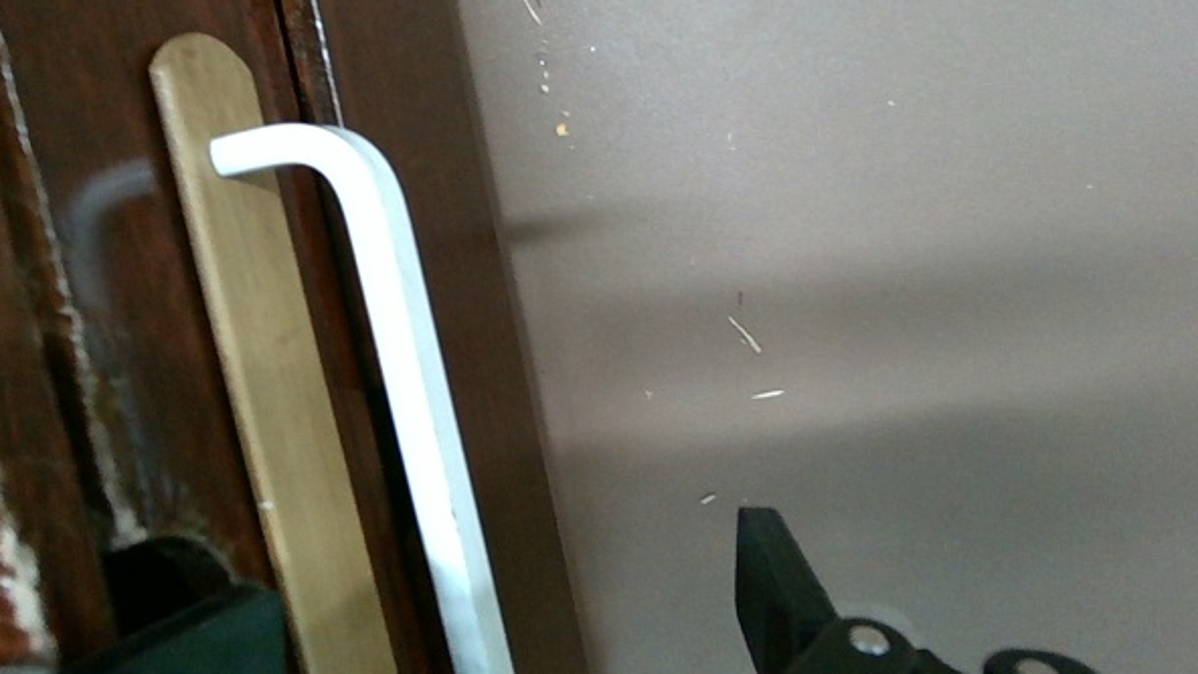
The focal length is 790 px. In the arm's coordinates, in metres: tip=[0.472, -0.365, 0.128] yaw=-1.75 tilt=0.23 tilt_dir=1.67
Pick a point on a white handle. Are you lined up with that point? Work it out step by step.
White handle: pixel (355, 169)
Where the gripper would land: (507, 525)
Error right in the image ≈ -0.022 m
Error up in the image ≈ 0.076 m
Image right, in the arm's axes = (cos(yaw), sin(yaw)) = (cos(-1.75), sin(-1.75)) = (-0.178, -0.984)
Image up, in the arm's axes = (-sin(yaw), cos(yaw)) = (0.984, -0.178)
Move = error right × image right + error up × image up = -0.022 × (-0.178, -0.984) + 0.076 × (0.984, -0.178) = (0.079, 0.008) m
New position = tip + move = (0.472, -0.365) + (0.079, 0.008) = (0.551, -0.357) m
Length of the move = √(0.079² + 0.008²) = 0.079 m
Lined up (within 0.02 m)? 0.079 ≥ 0.02, so no
